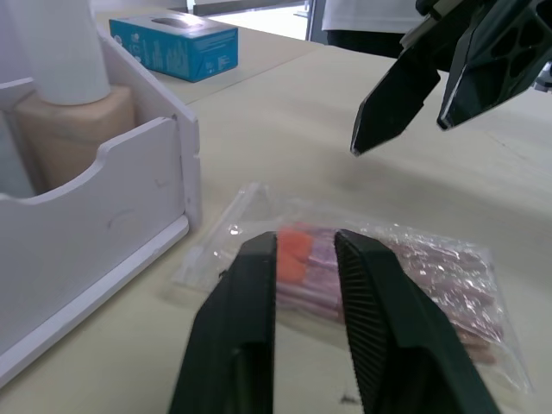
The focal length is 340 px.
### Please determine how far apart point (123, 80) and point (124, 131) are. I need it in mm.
24 mm

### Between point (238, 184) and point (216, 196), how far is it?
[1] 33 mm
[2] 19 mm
2

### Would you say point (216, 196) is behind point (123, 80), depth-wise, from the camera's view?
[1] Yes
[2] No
1

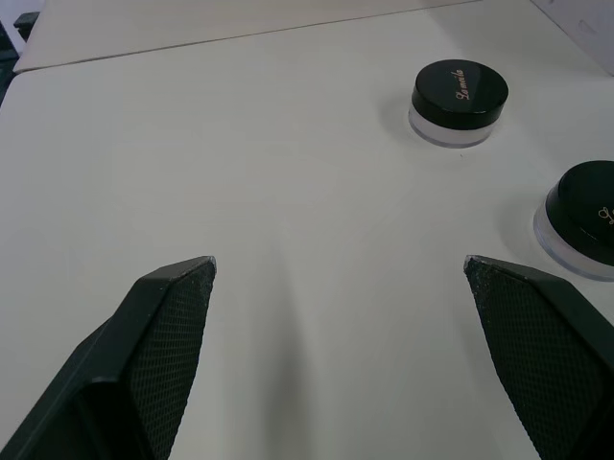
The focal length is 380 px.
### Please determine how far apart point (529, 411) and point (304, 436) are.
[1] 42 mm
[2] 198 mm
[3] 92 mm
3

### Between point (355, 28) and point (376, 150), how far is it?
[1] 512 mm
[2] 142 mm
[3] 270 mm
2

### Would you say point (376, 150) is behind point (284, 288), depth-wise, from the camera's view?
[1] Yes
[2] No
1

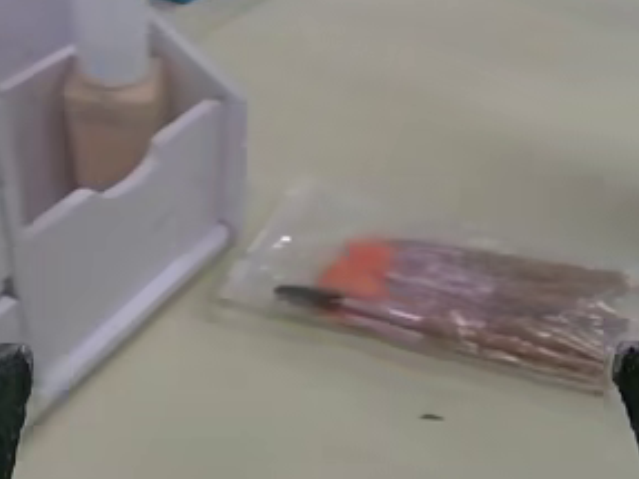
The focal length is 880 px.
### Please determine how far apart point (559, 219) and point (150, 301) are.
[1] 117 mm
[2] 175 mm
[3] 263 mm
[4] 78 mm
2

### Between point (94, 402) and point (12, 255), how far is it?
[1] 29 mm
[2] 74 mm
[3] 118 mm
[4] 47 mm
2

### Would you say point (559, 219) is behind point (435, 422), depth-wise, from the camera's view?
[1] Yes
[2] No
1

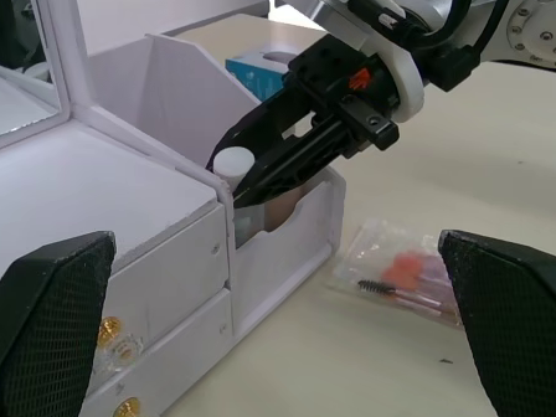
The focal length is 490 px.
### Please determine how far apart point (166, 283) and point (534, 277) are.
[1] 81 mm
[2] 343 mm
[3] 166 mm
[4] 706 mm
3

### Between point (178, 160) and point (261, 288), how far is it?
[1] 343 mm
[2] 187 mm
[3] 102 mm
3

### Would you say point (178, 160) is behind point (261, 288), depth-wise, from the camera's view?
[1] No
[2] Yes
1

